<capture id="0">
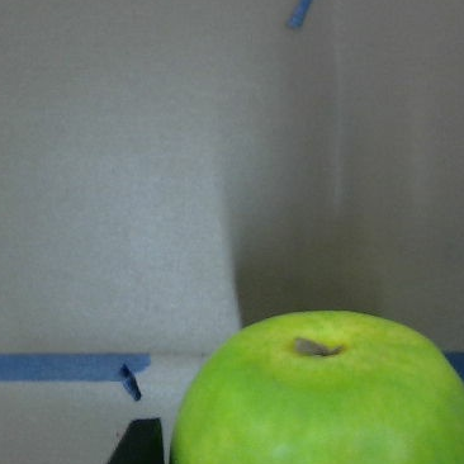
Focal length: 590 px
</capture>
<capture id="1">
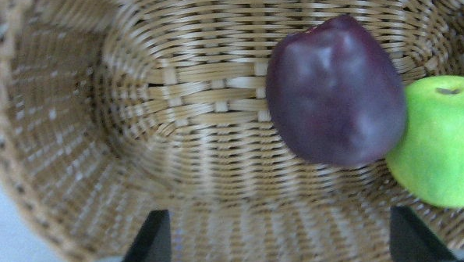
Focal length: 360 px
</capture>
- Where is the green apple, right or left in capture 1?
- right
